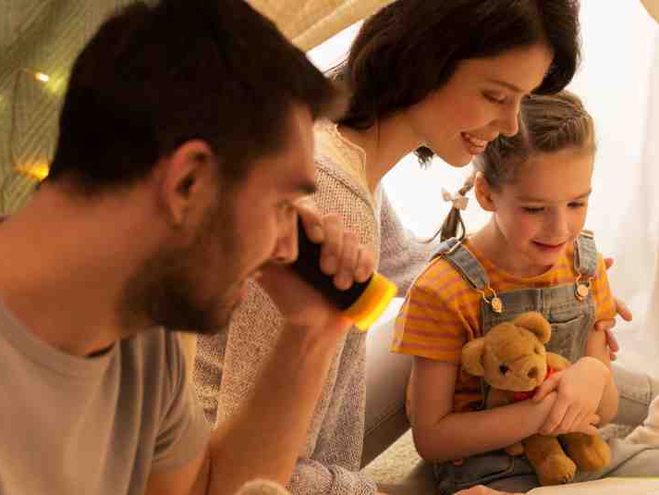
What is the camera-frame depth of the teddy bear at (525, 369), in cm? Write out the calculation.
Edges: (494, 324), (576, 476)
Physical size across the line of sight: about 21.5 cm
Apparent size = sqrt((576 - 494)^2 + (476 - 324)^2) = 173 px
Focal length: about 1420 px
Depth = focal length * physical size / apparent size = 1420 * 21.5 / 173 = 176.5 cm
